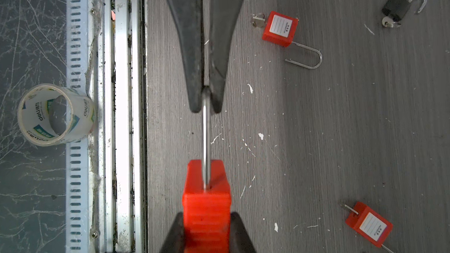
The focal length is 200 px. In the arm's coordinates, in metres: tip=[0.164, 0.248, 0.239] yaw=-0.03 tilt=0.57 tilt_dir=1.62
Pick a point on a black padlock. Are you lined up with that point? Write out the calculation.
Black padlock: at (395, 6)
Where the gripper would land: (204, 221)
Offset right in the image ≈ 0.292 m
Offset up in the image ≈ 0.222 m
Image right, in the arm's axes = (cos(yaw), sin(yaw)) = (cos(-0.03), sin(-0.03)) = (1.000, -0.030)
Image up, in the arm's axes = (-sin(yaw), cos(yaw)) = (0.030, 1.000)
Move = offset right × image right + offset up × image up = 0.292 × (1.000, -0.030) + 0.222 × (0.030, 1.000) = (0.299, 0.213) m
Target = tip + move = (0.164, 0.248) + (0.299, 0.213) = (0.463, 0.461) m
Distance to move = √(0.299² + 0.213²) = 0.367 m
Lined up (within 0.02 m)? 0.367 ≥ 0.02, so no
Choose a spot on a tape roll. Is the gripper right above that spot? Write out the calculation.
Tape roll: at (57, 114)
Where the gripper would land: (204, 221)
Offset right in the image ≈ -0.265 m
Offset up in the image ≈ 0.070 m
Image right, in the arm's axes = (cos(yaw), sin(yaw)) = (cos(-0.03), sin(-0.03)) = (1.000, -0.030)
Image up, in the arm's axes = (-sin(yaw), cos(yaw)) = (0.030, 1.000)
Move = offset right × image right + offset up × image up = -0.265 × (1.000, -0.030) + 0.070 × (0.030, 1.000) = (-0.263, 0.078) m
Target = tip + move = (0.164, 0.248) + (-0.263, 0.078) = (-0.099, 0.326) m
Distance to move = √((-0.263)² + 0.078²) = 0.274 m
Lined up (within 0.02 m)? 0.274 ≥ 0.02, so no
